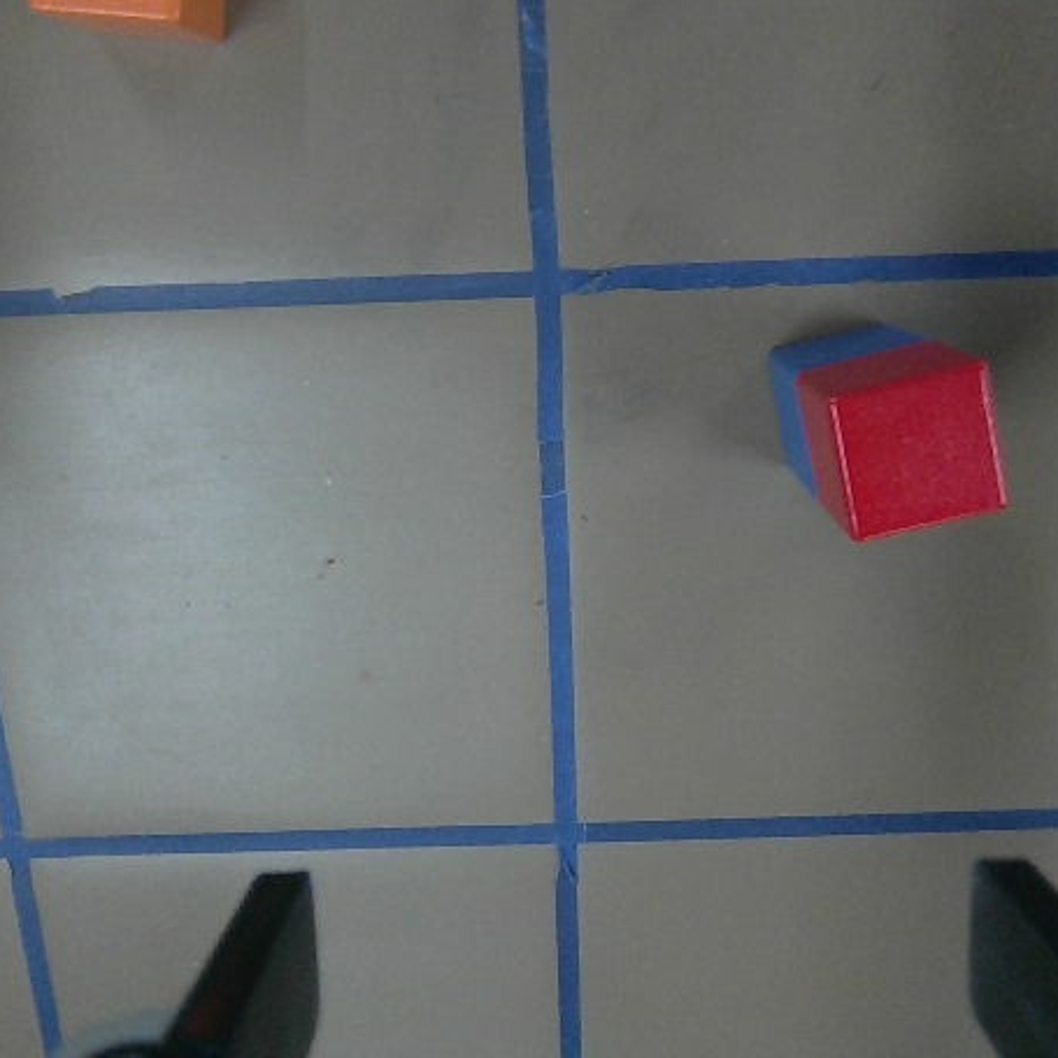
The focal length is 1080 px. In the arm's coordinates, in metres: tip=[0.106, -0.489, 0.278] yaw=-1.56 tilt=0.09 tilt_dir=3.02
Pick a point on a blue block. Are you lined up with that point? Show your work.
Blue block: at (796, 359)
Spot straight below the gripper: (593, 506)
Offset right in the picture ≈ 0.074 m
Offset up in the picture ≈ 0.059 m
Picture right, in the arm's axes = (cos(yaw), sin(yaw)) = (cos(-1.56), sin(-1.56)) = (0.011, -1.000)
Picture up, in the arm's axes = (-sin(yaw), cos(yaw)) = (1.000, 0.011)
Move = offset right × picture right + offset up × picture up = 0.074 × (0.011, -1.000) + 0.059 × (1.000, 0.011) = (0.060, -0.073) m
New position = tip + move = (0.106, -0.489) + (0.060, -0.073) = (0.166, -0.562) m
Distance to move = √(0.060² + (-0.073)²) = 0.094 m
Lined up (within 0.02 m)? 0.094 ≥ 0.02, so no
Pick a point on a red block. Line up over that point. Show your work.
Red block: at (901, 419)
Spot straight below the gripper: (593, 506)
Offset right in the picture ≈ 0.092 m
Offset up in the picture ≈ 0.045 m
Picture right, in the arm's axes = (cos(yaw), sin(yaw)) = (cos(-1.56), sin(-1.56)) = (0.011, -1.000)
Picture up, in the arm's axes = (-sin(yaw), cos(yaw)) = (1.000, 0.011)
Move = offset right × picture right + offset up × picture up = 0.092 × (0.011, -1.000) + 0.045 × (1.000, 0.011) = (0.046, -0.092) m
New position = tip + move = (0.106, -0.489) + (0.046, -0.092) = (0.152, -0.581) m
Distance to move = √(0.046² + (-0.092)²) = 0.103 m
Lined up to begin with (within 0.02 m)? 0.103 ≥ 0.02, so no
